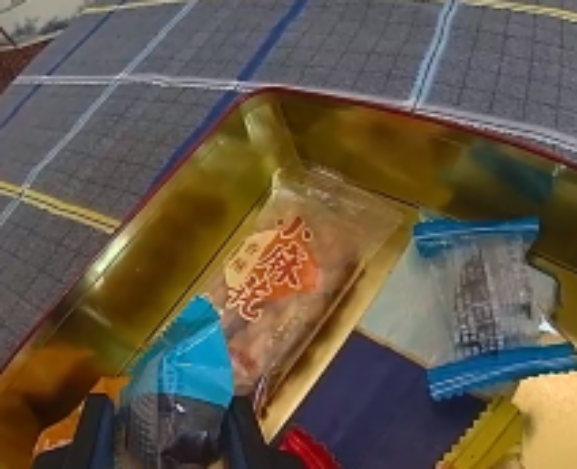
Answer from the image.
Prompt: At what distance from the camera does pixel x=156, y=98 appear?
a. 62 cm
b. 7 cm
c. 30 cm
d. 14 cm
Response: c

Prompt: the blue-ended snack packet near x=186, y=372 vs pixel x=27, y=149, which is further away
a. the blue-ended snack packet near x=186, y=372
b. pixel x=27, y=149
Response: b

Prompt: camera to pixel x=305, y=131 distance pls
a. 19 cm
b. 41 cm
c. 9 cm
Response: a

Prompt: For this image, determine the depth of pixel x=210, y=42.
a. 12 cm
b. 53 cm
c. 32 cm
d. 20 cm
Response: c

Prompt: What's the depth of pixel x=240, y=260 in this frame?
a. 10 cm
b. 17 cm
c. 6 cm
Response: b

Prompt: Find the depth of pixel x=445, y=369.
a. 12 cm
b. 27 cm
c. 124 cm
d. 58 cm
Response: a

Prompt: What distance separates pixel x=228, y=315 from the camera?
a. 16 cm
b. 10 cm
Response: a

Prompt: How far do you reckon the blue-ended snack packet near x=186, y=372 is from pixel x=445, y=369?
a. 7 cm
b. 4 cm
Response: a

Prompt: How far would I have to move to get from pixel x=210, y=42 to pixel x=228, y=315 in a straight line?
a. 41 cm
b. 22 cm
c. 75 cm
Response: b

